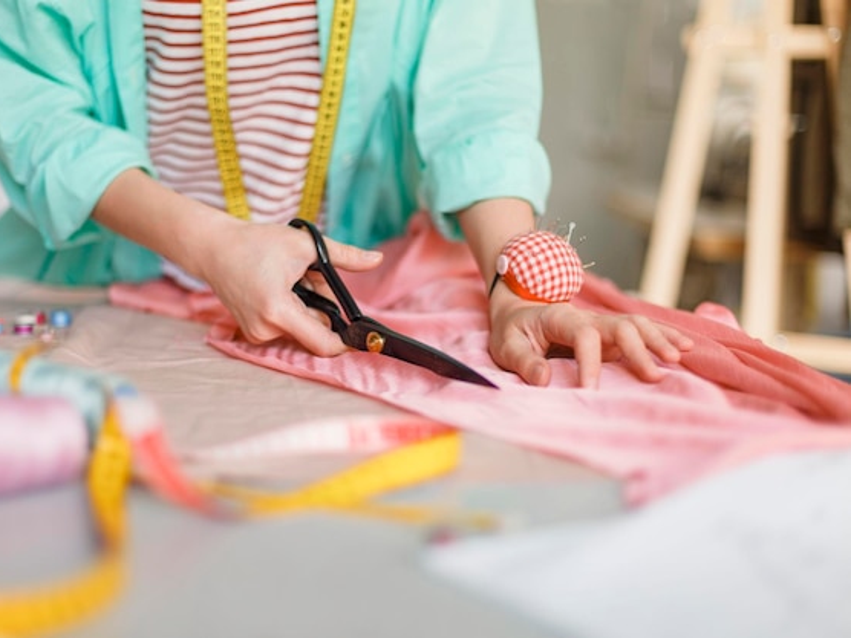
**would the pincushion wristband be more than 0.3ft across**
No

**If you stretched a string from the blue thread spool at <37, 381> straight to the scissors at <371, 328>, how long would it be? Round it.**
Around 1ft, point to point.

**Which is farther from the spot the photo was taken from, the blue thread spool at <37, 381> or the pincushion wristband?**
My answer is the pincushion wristband.

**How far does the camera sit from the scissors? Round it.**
Looks like 4ft.

